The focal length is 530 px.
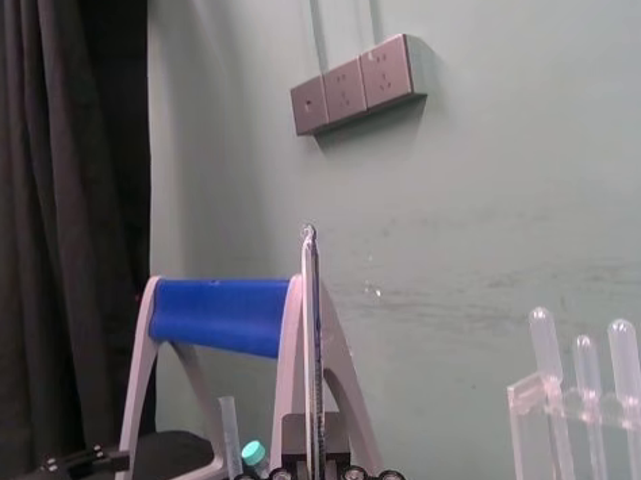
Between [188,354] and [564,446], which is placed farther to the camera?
[188,354]

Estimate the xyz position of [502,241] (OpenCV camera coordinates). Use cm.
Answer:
(23.9, 0.2, 72.3)

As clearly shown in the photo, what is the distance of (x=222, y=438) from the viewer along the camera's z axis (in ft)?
2.29

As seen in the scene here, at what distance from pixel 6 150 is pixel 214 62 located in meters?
0.50

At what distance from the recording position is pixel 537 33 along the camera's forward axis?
66.1 cm

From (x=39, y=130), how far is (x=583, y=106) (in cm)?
94.2

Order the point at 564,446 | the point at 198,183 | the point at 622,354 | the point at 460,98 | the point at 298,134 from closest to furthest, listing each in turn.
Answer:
the point at 622,354, the point at 564,446, the point at 460,98, the point at 298,134, the point at 198,183

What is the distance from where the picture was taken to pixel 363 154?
89.1 centimetres

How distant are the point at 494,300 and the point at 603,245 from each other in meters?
0.16

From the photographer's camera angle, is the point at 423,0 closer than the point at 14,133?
Yes

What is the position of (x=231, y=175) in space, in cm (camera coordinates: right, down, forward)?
(-20.1, -14.7, 119.2)

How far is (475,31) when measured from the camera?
2.364 ft

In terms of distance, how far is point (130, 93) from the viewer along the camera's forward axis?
1.30 m

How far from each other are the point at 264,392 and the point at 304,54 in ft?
2.29

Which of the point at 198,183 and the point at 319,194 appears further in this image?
the point at 198,183

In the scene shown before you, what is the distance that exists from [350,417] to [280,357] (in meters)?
0.09

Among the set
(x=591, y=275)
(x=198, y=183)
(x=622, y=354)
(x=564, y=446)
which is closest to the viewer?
(x=622, y=354)

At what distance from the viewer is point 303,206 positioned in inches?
40.05

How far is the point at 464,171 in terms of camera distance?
0.76m

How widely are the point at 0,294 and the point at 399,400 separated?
862 millimetres

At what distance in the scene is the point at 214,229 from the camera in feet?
4.16

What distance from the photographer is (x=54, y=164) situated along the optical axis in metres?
0.97

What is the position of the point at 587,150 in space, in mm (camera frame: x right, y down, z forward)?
(306, -103, 633)
